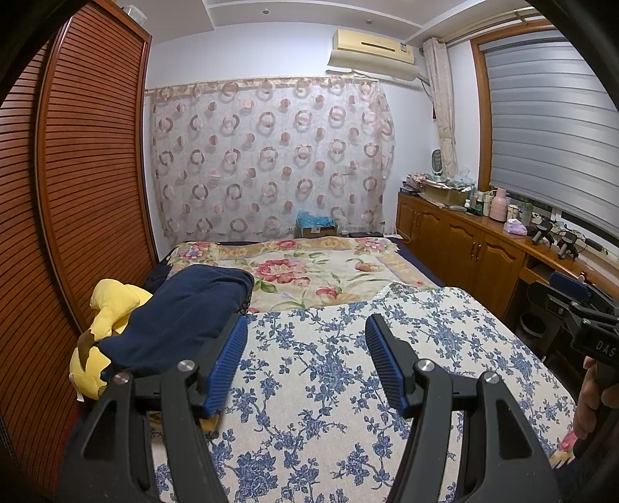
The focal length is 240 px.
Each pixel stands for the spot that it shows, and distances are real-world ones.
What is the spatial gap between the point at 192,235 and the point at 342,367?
6.826 feet

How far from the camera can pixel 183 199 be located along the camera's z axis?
1893 millimetres

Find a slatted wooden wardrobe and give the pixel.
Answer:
(78, 193)

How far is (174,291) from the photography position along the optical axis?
323 millimetres

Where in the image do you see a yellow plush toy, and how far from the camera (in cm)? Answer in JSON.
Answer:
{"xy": [112, 305], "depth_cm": 43.9}

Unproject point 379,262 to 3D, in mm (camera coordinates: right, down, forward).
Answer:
(398, 29, 1275)

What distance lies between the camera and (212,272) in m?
0.385

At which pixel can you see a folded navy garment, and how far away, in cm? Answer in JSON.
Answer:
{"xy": [185, 313], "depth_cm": 29.0}

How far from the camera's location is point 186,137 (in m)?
1.678

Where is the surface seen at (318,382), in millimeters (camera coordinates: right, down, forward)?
(16, 174, 301)

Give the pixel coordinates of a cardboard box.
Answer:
(315,231)

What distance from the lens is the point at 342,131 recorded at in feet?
6.217

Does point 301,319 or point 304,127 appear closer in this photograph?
point 301,319

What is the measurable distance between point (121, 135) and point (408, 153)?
234.0 cm

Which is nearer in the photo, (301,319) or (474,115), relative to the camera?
(301,319)

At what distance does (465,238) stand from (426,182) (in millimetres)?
595

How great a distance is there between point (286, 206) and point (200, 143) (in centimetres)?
96.5

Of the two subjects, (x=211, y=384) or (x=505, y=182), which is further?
(x=505, y=182)

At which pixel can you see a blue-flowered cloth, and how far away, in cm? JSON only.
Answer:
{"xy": [329, 379], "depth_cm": 30.4}

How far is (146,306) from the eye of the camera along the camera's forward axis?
11.25 inches

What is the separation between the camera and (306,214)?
2134mm

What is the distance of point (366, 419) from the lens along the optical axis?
0.239 metres
